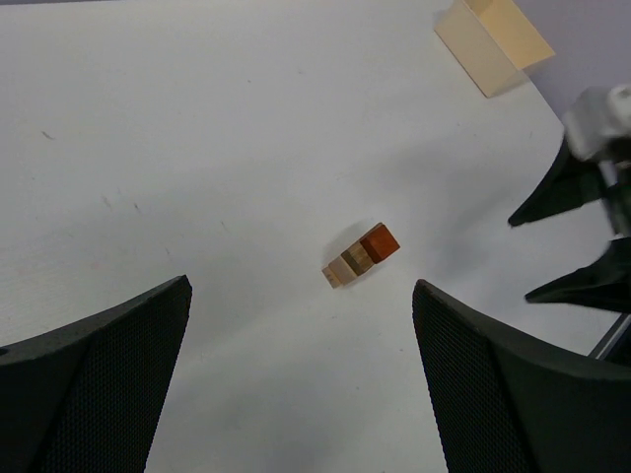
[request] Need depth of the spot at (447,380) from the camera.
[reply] 0.108 meters
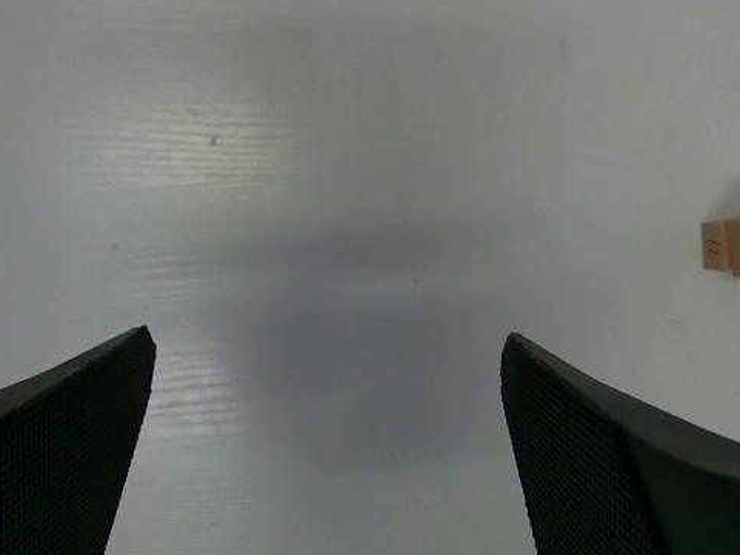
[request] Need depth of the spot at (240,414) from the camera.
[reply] 0.290 meters
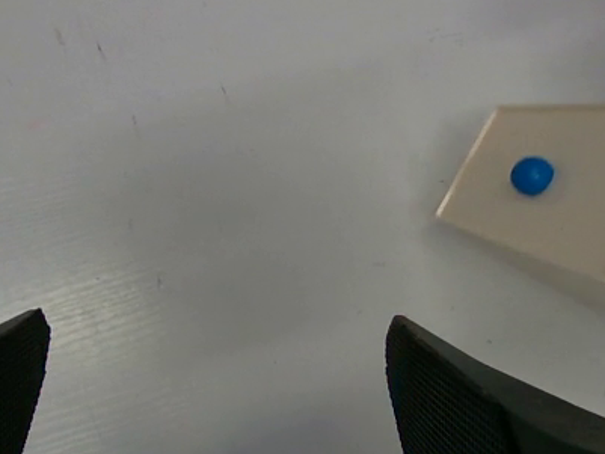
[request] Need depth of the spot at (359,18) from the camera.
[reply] 0.441 meters
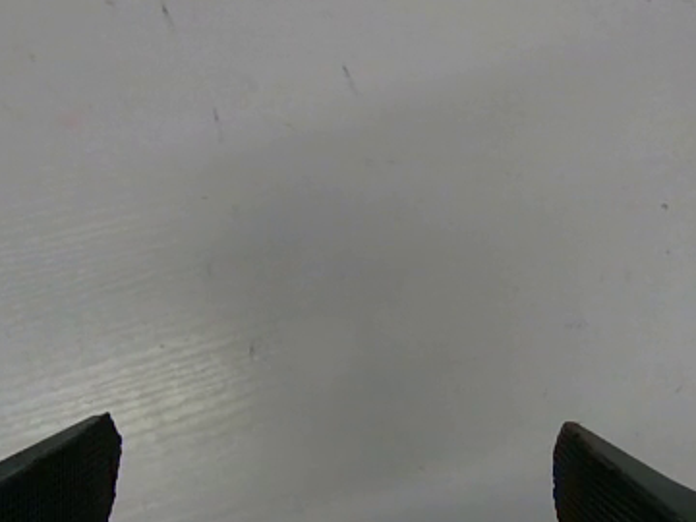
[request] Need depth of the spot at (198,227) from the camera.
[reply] 0.333 meters
